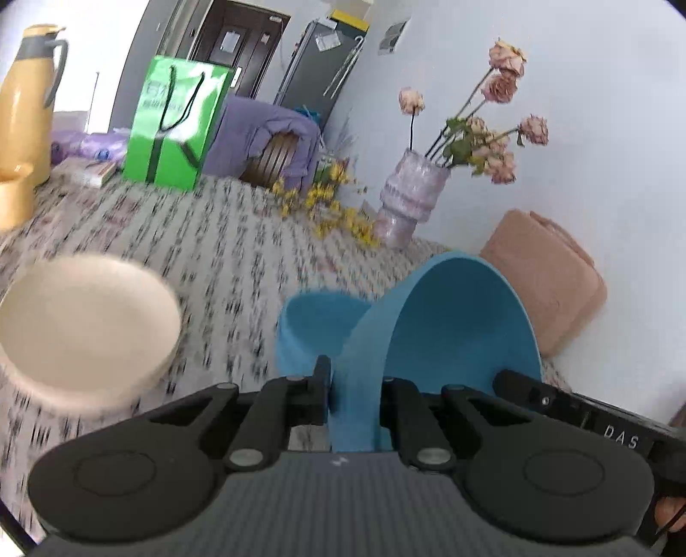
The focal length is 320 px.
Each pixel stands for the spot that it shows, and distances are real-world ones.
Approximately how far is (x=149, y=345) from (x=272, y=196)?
1.875 ft

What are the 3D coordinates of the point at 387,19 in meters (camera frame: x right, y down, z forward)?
(0.402, -2.300, 2.042)

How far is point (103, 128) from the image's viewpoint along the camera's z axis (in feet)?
6.387

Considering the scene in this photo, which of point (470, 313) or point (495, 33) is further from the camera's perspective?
point (495, 33)

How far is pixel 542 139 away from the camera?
2.160 ft

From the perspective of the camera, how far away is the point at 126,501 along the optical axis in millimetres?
37

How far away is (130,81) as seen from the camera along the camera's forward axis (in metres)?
1.983

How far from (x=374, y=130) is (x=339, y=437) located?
2.090m

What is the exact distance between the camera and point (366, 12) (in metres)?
2.660

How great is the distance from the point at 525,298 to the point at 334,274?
411mm

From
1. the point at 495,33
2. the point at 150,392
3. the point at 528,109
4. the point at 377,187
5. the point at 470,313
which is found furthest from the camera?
the point at 377,187

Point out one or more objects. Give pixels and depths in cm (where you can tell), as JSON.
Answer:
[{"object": "yellow thermos", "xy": [26, 116]}, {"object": "patterned tablecloth", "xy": [232, 240], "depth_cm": 51.7}, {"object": "bowl", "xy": [455, 326], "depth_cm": 19.6}, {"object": "yellow mug", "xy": [13, 202]}, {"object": "green bag", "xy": [176, 129], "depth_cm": 52.5}, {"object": "pink case", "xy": [545, 291], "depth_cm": 56.4}]

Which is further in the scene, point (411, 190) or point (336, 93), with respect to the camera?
point (336, 93)

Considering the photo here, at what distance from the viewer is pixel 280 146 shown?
1.192 metres

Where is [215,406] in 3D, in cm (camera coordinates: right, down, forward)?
(-3.4, 3.2, 7.7)

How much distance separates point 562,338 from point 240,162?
4.035 feet

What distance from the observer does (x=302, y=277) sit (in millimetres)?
510

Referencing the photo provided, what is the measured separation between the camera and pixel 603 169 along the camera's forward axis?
22.52 inches
